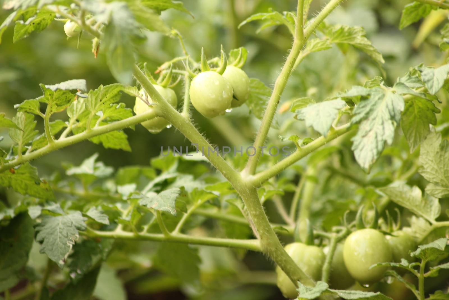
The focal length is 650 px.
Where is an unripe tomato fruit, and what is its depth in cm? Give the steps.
Position in the image: (366, 255)
Endpoints: (366, 228), (366, 284)
Apparent size = 284 − 228 = 56 px
Actual size ≈ 4.6 cm
Depth = focal length × actual size ÷ apparent size = 650 × 4.6 ÷ 56 = 53.4 cm
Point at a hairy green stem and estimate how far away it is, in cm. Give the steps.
Position in the image: (235, 180)
Endpoints: (137, 67), (309, 284)
Apparent size = √((309 − 137)² + (284 − 67)²) = 277 px
Actual size ≈ 21.7 cm
Depth = focal length × actual size ÷ apparent size = 650 × 21.7 ÷ 277 = 50.9 cm
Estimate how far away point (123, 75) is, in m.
0.402
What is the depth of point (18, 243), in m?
0.580
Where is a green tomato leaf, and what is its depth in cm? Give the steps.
Position in the image: (374, 121)
Endpoints: (365, 169), (381, 87)
Apparent size = √((381 − 365)² + (169 − 87)²) = 84 px
Actual size ≈ 5.7 cm
Depth = focal length × actual size ÷ apparent size = 650 × 5.7 ÷ 84 = 44.1 cm
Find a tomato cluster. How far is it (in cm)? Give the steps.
Position in the image: (219, 90)
Endpoints: (190, 101), (249, 80)
Apparent size = √((249 − 190)² + (101 − 80)²) = 63 px
Actual size ≈ 4.7 cm
Depth = focal length × actual size ÷ apparent size = 650 × 4.7 ÷ 63 = 48.5 cm
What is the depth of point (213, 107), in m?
0.492
